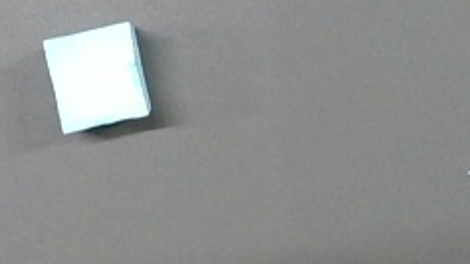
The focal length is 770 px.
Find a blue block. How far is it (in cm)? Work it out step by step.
Pixel: (98, 80)
Edge pixels: (87, 29), (108, 126)
Apparent size = √((108 − 87)² + (126 − 29)²) = 99 px
True size ≈ 6.5 cm
Depth = focal length × true size ÷ apparent size = 770 × 6.5 ÷ 99 = 50.6 cm
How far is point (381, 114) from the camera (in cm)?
55.7
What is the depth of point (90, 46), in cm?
50.4
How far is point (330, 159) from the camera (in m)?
0.56
